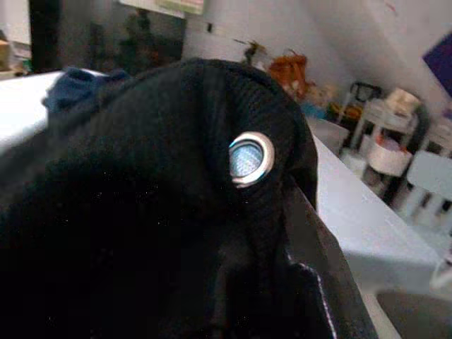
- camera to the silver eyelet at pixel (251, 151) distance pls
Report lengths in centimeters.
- About 6.8 cm.
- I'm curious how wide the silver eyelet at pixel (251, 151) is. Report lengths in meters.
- It's about 0.010 m across.
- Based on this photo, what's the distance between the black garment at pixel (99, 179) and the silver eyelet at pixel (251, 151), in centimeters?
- approx 3.4 cm
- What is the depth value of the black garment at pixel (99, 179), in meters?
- Somewhere near 0.060 m.
